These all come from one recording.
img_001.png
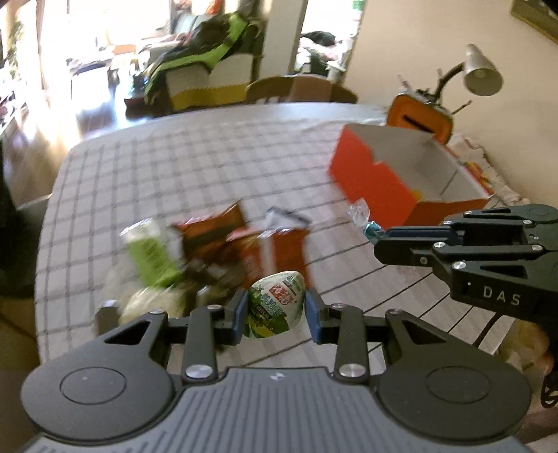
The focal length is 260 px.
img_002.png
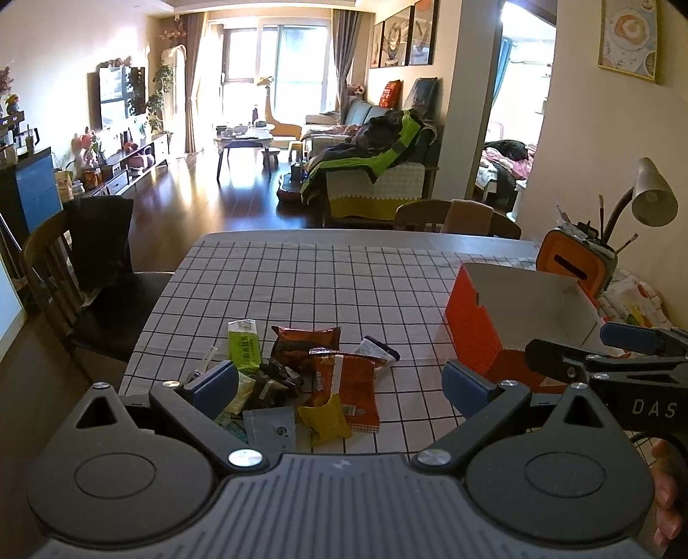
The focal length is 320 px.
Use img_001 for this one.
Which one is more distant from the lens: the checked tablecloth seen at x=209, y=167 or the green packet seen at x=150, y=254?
The checked tablecloth is the farther one.
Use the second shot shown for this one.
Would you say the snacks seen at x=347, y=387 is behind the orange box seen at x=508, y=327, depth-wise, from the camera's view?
no
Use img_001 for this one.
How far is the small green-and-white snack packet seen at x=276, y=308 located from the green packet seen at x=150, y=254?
approx 22.3 cm
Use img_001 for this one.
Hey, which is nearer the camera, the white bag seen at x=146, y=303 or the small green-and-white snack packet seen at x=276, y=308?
Pretty sure it's the small green-and-white snack packet.
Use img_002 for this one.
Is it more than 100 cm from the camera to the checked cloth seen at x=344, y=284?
no
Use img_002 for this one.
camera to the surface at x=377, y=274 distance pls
Roughly 66.5 cm from the viewpoint.
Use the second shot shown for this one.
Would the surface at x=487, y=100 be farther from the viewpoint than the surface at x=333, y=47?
no
